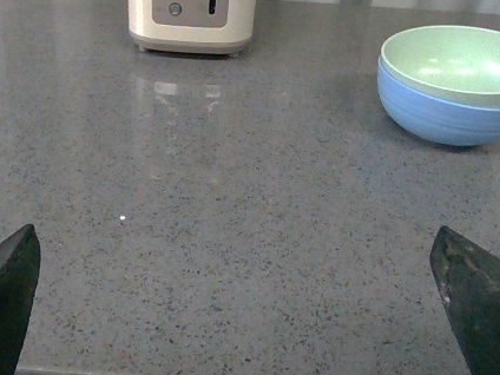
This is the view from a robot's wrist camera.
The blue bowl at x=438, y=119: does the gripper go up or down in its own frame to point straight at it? down
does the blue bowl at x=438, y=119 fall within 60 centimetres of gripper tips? yes
